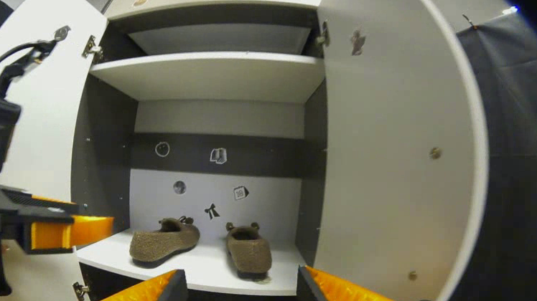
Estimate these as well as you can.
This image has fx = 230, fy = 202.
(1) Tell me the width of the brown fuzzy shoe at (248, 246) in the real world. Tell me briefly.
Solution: About 75 millimetres, judging by the image.
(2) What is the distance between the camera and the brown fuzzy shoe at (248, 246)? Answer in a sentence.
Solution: Its depth is about 370 millimetres.
